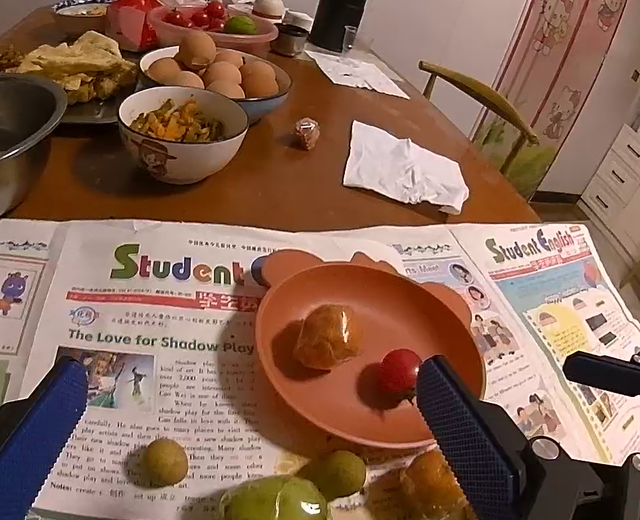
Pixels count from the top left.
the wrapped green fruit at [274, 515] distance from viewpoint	0.148 metres
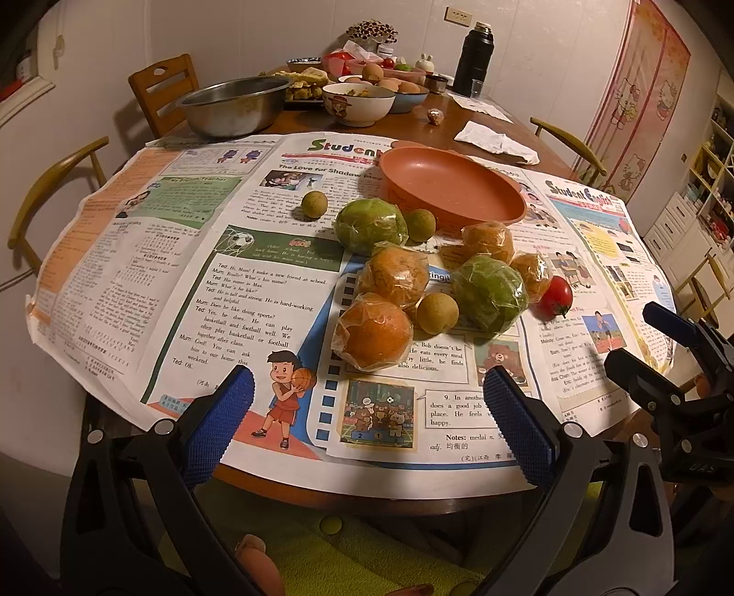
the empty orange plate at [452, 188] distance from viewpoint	0.288 metres
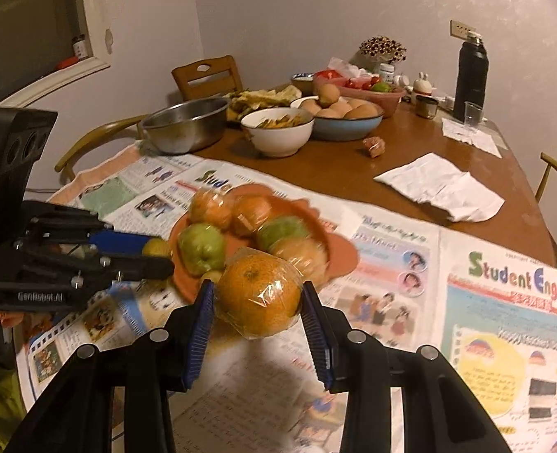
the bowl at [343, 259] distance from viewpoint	0.194 metres
